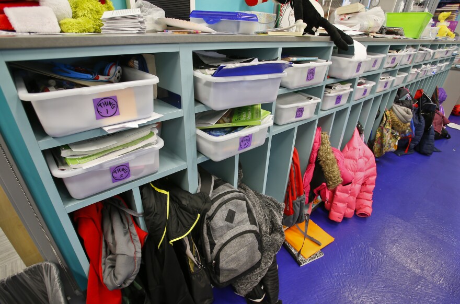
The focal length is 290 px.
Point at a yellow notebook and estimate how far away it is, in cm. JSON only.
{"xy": [308, 244], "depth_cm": 158.6}
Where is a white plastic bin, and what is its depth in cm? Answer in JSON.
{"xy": [92, 103], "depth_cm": 72.7}
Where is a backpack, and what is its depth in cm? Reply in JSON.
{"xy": [228, 232], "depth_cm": 108.6}
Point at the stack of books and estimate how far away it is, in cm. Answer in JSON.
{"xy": [104, 148], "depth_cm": 81.3}
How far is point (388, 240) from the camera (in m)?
1.650
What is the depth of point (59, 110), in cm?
69.2
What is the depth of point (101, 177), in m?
0.835
